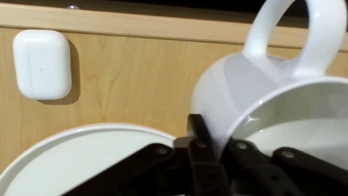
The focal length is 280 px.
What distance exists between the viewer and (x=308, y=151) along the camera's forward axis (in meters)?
0.190

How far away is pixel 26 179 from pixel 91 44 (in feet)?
0.490

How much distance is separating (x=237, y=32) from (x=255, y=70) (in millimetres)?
121

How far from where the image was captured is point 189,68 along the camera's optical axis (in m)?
0.271

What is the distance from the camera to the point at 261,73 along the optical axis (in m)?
0.149

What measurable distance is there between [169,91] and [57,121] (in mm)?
113

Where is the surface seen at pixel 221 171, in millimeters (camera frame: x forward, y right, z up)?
(100, 17, -26)

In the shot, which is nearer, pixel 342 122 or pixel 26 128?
pixel 342 122

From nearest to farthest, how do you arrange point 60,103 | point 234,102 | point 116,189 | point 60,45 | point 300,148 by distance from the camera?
point 116,189, point 234,102, point 300,148, point 60,45, point 60,103

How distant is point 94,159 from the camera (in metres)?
0.279

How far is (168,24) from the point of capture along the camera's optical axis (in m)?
0.253

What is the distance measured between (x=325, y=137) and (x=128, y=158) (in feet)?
0.433

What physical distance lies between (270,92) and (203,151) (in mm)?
41

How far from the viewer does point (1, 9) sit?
0.223 m

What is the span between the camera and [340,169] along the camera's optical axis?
11.5 centimetres

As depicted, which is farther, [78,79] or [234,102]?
[78,79]

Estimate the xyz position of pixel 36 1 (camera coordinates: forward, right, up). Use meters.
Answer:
(0.266, -0.133, 0.094)

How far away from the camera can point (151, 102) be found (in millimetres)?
277

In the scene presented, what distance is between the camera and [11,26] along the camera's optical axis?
229mm

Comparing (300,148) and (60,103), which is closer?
(300,148)

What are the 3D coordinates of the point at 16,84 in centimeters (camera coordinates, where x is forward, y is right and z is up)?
(24.8, -14.3, 1.2)

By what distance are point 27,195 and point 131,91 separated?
5.97 inches

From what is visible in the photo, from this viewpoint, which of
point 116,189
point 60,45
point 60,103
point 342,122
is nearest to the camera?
point 116,189
